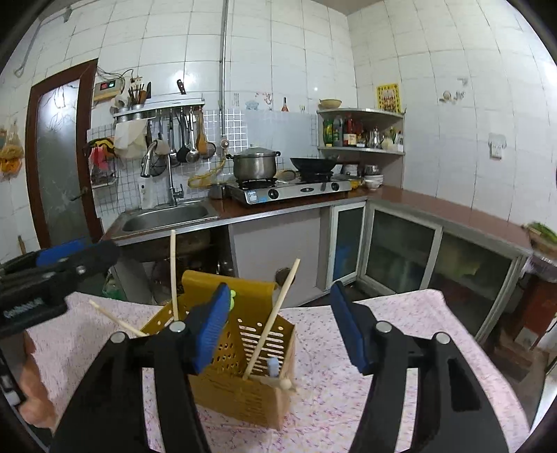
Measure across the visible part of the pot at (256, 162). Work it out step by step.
True size: about 17.1 cm
Edges: (252, 147), (255, 179)
Size in pixels = sqrt((255 - 252)^2 + (179 - 147)^2) = 32 px
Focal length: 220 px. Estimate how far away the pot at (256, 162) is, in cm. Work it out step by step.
Depth = focal length * true size / size in pixels = 220 * 17.1 / 32 = 117.6 cm
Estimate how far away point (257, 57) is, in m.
1.218
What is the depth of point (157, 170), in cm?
113.6
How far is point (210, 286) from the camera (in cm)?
20.5
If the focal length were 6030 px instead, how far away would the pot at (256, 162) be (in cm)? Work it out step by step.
Depth = focal length * true size / size in pixels = 6030 * 17.1 / 32 = 3222.3 cm
